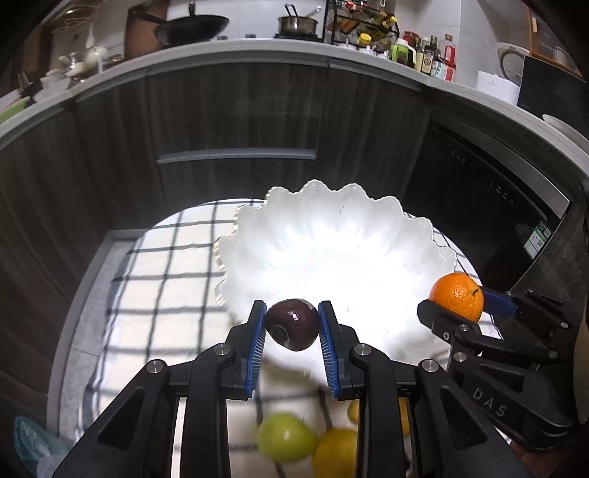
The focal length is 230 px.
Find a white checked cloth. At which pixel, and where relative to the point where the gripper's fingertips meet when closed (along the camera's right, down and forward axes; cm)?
(166, 279), offset (-16.3, 0.4, 13.0)

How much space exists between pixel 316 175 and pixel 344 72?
0.399 meters

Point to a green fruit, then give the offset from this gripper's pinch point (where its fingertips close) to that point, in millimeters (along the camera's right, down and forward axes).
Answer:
(285, 437), offset (-5, 101, -8)

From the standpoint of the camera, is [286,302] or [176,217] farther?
[176,217]

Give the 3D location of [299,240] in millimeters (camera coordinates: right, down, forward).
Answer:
(10, -14, 316)

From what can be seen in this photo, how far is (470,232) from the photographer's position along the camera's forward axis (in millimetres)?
514

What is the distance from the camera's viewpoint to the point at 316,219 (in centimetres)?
33.2

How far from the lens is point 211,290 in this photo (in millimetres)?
260

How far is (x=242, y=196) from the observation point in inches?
33.31

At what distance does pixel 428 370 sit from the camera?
0.188 ft

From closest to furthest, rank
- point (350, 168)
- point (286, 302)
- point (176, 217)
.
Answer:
point (286, 302)
point (176, 217)
point (350, 168)

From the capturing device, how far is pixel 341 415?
170mm

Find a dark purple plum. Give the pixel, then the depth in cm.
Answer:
(292,324), 10.3 cm

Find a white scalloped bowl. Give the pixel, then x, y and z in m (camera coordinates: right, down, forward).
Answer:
[331, 235], at (0.058, -0.021, 0.331)

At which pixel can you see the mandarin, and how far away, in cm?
[457,295], 12.2 cm

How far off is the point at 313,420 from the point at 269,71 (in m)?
0.793

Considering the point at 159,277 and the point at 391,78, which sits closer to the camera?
the point at 159,277

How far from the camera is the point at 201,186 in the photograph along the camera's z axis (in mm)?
791

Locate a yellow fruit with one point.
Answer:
[335, 454]

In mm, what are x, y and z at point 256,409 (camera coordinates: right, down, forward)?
(-33, 147, 170)

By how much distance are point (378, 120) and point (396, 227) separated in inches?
22.49

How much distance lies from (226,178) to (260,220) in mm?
581

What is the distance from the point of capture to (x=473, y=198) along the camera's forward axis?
48.7 cm
